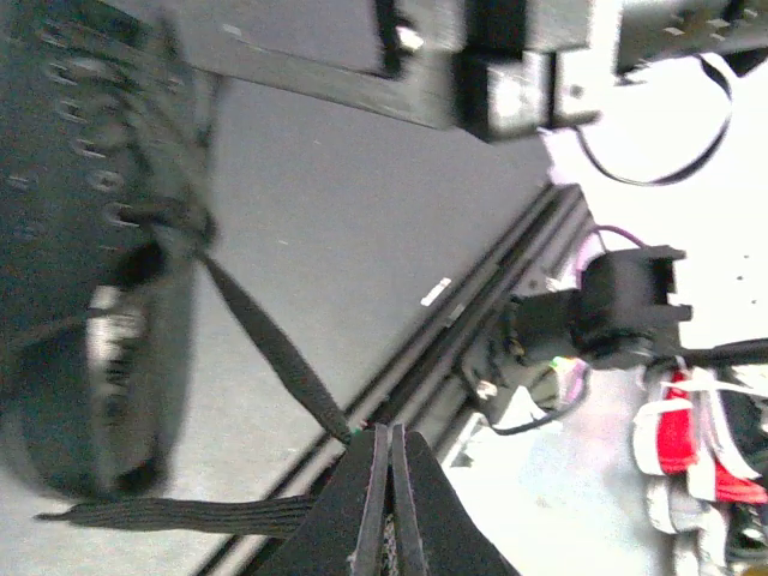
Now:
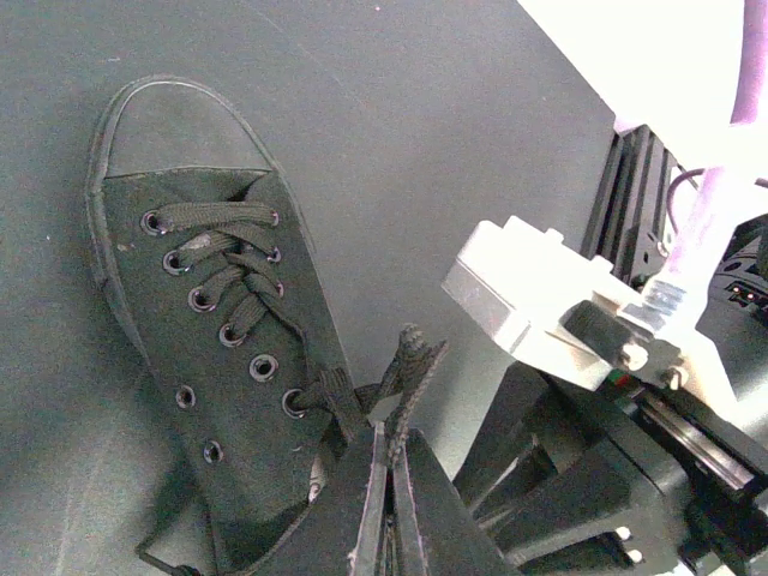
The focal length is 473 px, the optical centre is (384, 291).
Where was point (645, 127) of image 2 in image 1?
[576, 186]
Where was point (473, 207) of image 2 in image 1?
[385, 177]
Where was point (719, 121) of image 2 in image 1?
[636, 201]
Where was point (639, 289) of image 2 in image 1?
[513, 306]
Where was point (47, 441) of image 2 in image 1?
out of view
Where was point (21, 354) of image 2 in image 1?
out of view
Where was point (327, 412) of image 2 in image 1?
[147, 232]
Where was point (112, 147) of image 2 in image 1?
out of view
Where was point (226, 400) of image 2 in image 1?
[61, 194]
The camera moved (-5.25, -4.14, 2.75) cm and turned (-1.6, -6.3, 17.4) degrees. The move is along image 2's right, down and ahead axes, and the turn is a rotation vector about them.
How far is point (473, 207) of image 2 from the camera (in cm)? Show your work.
In image 1: (385, 177)
Lens distortion: small
Without the rotation = (385, 177) rotated by (1.6, 6.3, -17.4) degrees = (400, 160)
Parallax in x = 400 - 473 = -73 px
Pixels from centre = 400 - 384 = 16 px
Depth = (focal length · move right - pixels from centre · move ahead) / parallax = (473 · (-5.25) - 16 · 2.75) / (-73) = (-2483.25 - 44) / (-73) = -2527.25 / (-73) = 34.6 cm
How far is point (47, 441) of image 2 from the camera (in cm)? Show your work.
In image 1: out of view, so can't triangulate
Estimated depth ≈ 16.2 cm
